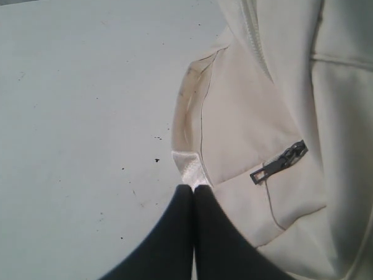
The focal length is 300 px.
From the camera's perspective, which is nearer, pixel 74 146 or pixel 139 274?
pixel 139 274

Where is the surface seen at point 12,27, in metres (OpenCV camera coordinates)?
(-0.312, -0.202, 0.544)

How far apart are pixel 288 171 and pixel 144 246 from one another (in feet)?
0.433

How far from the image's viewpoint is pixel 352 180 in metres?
0.127

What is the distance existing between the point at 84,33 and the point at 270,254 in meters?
0.453

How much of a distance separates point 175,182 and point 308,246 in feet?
0.438

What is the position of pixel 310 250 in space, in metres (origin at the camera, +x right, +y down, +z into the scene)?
(0.063, 0.056, 0.158)

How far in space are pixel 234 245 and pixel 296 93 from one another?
82 mm

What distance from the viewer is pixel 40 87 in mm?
398

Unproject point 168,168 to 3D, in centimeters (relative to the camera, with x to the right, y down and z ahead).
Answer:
(-1.7, 2.6, 28.2)

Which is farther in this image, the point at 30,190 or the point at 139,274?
the point at 30,190

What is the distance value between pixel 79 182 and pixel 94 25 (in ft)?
1.115

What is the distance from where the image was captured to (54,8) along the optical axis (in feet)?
1.920

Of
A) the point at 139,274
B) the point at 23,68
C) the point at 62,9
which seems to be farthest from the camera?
the point at 62,9

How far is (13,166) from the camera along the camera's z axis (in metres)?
0.303

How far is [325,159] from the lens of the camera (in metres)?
0.132

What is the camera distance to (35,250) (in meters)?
0.240

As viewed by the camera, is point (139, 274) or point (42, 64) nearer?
point (139, 274)

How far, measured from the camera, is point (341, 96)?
119mm

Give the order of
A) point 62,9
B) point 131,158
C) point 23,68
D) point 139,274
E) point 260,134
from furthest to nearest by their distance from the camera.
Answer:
point 62,9, point 23,68, point 131,158, point 260,134, point 139,274

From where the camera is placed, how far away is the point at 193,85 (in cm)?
33.0

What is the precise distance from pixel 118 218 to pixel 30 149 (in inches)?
5.32

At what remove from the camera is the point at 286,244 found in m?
0.172
